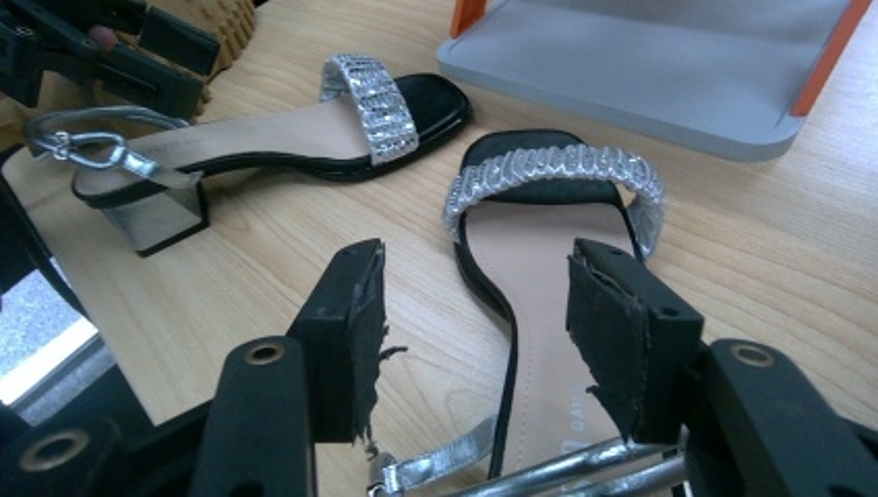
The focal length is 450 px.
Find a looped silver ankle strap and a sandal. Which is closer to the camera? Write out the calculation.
Looped silver ankle strap: at (63, 143), depth ≈ 24.0 cm
Sandal: at (382, 119), depth ≈ 26.8 cm
Comparison: 24.0 < 26.8
Answer: looped silver ankle strap
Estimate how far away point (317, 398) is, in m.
0.073
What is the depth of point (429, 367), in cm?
20.3
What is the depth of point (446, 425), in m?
0.186
